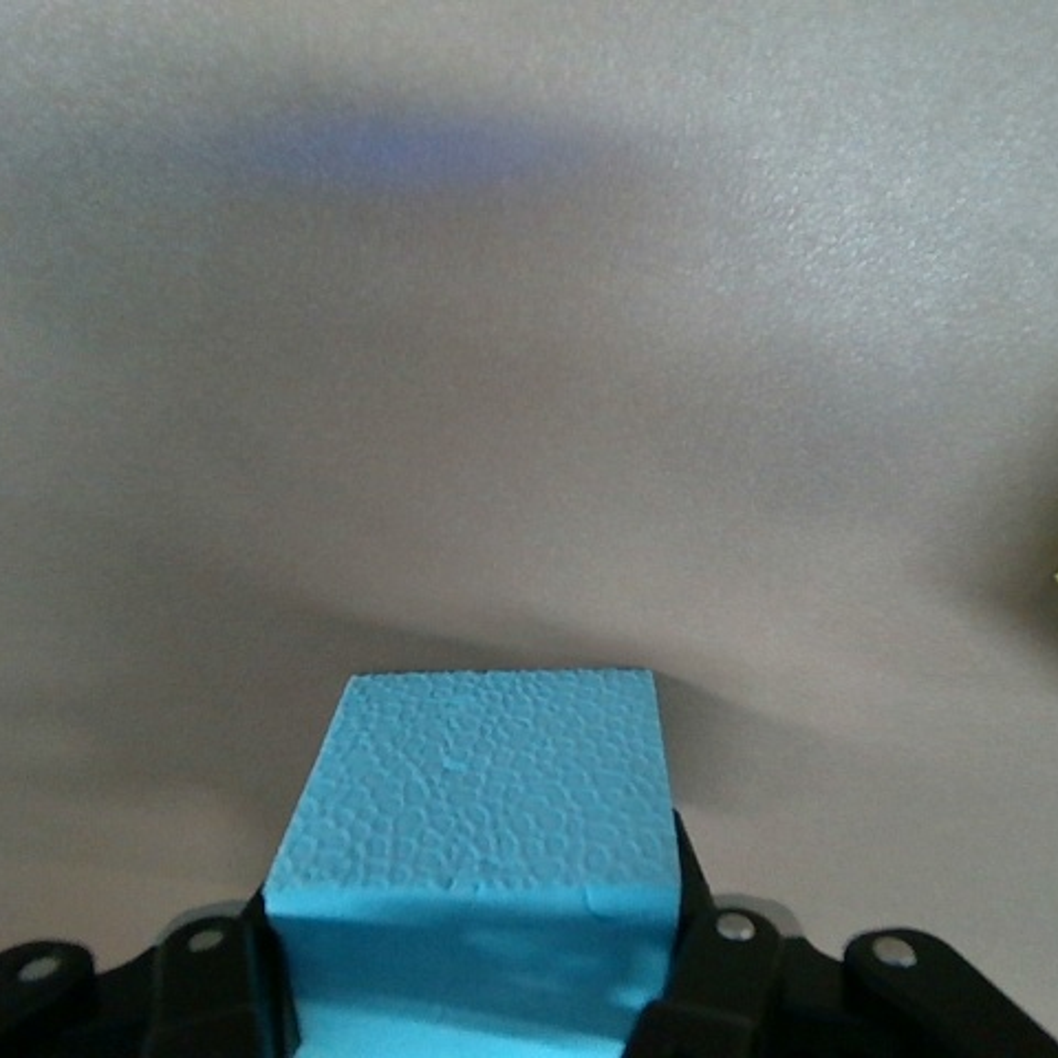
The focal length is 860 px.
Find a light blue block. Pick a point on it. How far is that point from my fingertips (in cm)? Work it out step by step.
Where the fingertips would meet: pixel (496, 843), depth: about 16.4 cm
Light blue block: pixel (470, 891), depth: about 11.5 cm
Ahead = object depth - fingertip depth = 11.5 - 16.4 = -4.9 cm
Right of the fingertips: about 0.0 cm
Down from the fingertips: about -1.1 cm
Distance = sqrt(ahead^2 + right^2 + down^2) = sqrt((-4.9)^2 + 0.0^2 + (-1.1)^2) = 5.0 cm
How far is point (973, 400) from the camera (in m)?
0.146
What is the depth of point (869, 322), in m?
0.142
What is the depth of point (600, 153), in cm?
13.4
